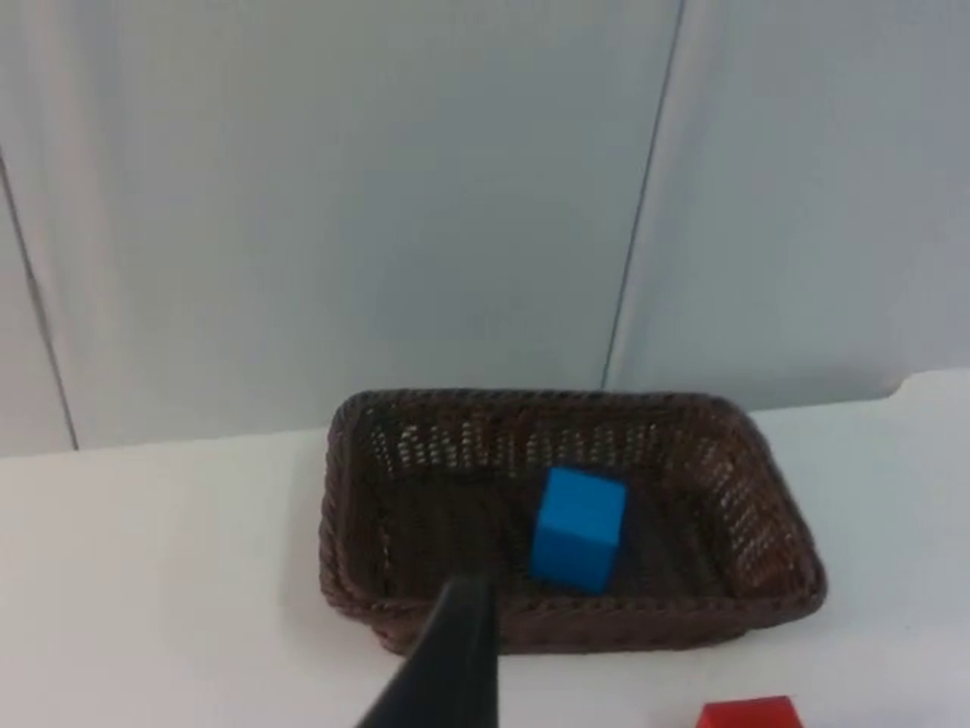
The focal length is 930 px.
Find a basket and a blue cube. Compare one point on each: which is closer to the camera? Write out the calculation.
Basket: at (435, 470), depth ≈ 65.2 cm
Blue cube: at (581, 514), depth ≈ 56.2 cm
Compare the depths: 56.2 < 65.2
Answer: blue cube
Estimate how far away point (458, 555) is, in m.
0.602
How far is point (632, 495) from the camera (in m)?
0.661
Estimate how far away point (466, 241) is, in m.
0.631
